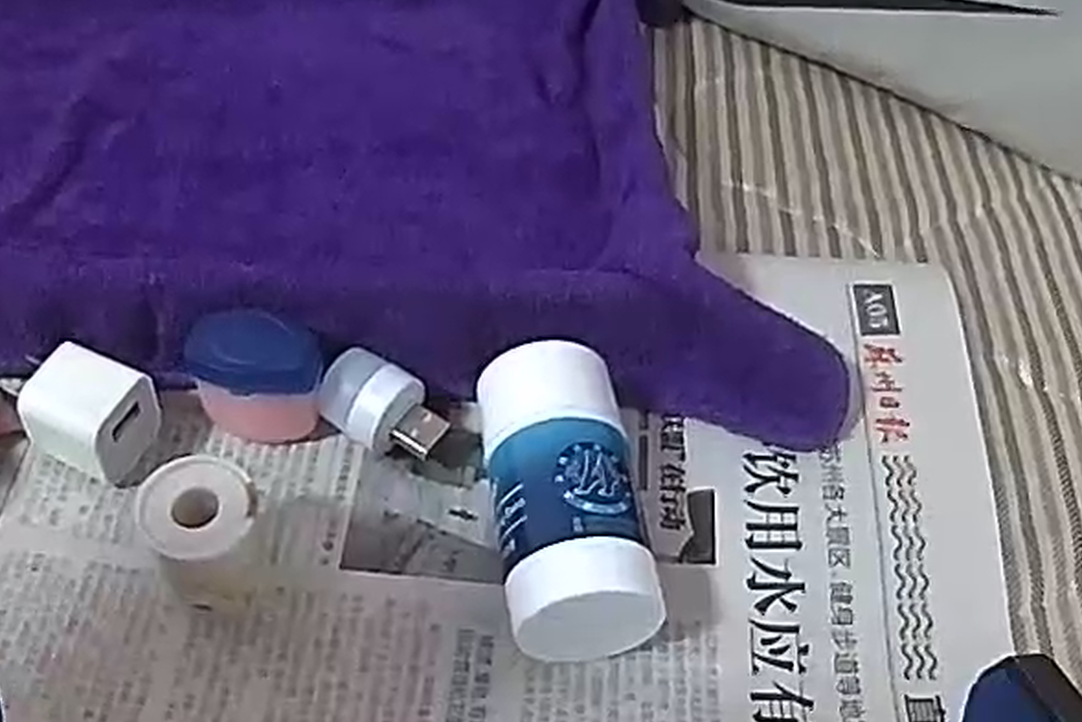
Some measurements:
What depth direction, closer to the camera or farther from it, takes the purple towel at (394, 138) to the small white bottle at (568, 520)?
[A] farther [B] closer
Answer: B
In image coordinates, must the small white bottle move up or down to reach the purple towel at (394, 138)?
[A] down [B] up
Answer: B
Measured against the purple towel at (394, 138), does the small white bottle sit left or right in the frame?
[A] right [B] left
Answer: A
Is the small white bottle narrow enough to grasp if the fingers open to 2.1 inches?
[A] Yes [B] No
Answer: A
